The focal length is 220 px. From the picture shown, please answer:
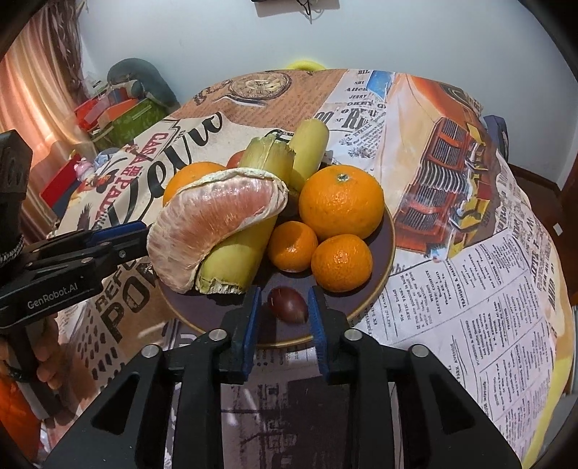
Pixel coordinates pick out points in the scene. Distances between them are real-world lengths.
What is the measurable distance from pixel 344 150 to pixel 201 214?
7.61 inches

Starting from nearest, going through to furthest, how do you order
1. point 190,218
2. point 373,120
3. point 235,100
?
point 190,218 < point 373,120 < point 235,100

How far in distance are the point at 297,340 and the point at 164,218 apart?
0.104 meters

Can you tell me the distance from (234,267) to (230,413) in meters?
0.092

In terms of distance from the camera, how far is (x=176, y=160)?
0.923ft

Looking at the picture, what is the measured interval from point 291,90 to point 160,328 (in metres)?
0.440

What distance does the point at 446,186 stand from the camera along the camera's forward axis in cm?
17.4

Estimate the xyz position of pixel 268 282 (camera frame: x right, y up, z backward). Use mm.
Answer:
(-9, -30, -153)

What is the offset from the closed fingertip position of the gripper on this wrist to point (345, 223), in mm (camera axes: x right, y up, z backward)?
(39, 47, -10)

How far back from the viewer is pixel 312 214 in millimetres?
148

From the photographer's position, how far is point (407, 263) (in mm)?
142

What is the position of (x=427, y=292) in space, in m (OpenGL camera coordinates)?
(0.099, -0.036, -0.126)

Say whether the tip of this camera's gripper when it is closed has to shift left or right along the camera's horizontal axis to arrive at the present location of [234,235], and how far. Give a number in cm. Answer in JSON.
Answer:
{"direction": "left", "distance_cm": 2.8}

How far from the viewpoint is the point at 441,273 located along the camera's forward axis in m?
0.131

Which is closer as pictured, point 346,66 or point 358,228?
point 358,228

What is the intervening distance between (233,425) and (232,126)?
381 mm

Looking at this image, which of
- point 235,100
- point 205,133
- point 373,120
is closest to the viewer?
point 373,120

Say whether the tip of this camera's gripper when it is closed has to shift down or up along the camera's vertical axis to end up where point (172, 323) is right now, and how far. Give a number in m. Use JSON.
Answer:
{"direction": "down", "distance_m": 0.028}

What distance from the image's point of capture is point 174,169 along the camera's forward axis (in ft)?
0.912

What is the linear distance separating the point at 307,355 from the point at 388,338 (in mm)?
52

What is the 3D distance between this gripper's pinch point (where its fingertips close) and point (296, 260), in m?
0.027

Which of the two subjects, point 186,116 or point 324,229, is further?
point 186,116

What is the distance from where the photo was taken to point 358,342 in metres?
0.071

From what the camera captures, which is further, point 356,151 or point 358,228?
point 356,151

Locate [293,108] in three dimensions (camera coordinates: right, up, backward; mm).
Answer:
(19, 221, -333)

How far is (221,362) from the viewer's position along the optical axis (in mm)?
68

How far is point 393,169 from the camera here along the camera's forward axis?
0.200 m
